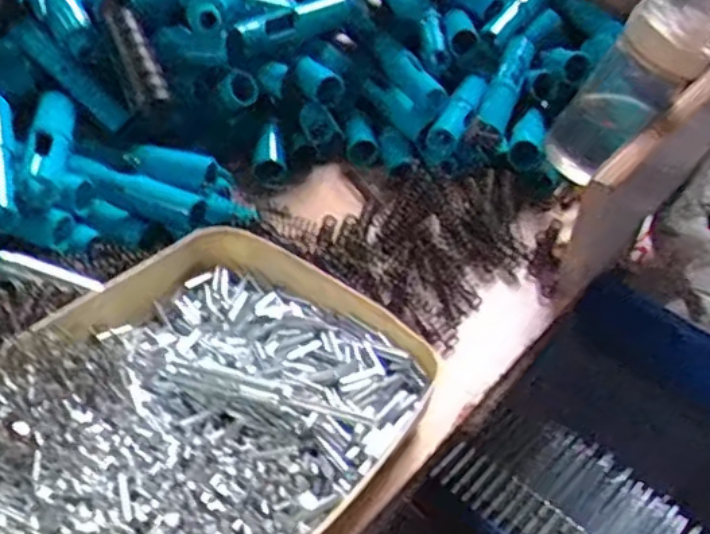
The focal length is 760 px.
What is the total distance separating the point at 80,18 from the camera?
0.66 m

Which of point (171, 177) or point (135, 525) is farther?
point (171, 177)

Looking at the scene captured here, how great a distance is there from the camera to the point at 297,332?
52.5 centimetres

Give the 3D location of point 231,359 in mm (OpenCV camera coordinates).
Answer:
(-82, 61, 504)

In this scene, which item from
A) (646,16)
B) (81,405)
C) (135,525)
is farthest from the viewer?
(646,16)

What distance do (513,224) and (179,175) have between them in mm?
289

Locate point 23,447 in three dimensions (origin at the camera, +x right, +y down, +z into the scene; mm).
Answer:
(-186, 101, 428)

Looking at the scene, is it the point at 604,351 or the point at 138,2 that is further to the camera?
the point at 604,351

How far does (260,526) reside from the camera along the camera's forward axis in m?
0.40

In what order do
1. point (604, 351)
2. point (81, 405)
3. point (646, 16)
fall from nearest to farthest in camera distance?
point (81, 405), point (646, 16), point (604, 351)

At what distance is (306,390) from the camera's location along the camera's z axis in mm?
471

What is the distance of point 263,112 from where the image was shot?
0.71 m

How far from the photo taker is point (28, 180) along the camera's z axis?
576 mm

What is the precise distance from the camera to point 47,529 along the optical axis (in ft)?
1.26

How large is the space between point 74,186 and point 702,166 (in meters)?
0.80

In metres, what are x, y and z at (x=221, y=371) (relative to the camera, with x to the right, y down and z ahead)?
(-0.083, 0.065, 0.475)

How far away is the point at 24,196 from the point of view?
57.1 centimetres

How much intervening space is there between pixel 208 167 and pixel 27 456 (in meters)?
0.29

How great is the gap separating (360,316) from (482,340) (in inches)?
4.36

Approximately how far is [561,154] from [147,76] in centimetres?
37.6

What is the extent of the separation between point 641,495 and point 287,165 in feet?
1.52

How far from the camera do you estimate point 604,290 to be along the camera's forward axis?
76.9 centimetres

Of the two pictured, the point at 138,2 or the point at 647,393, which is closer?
the point at 138,2
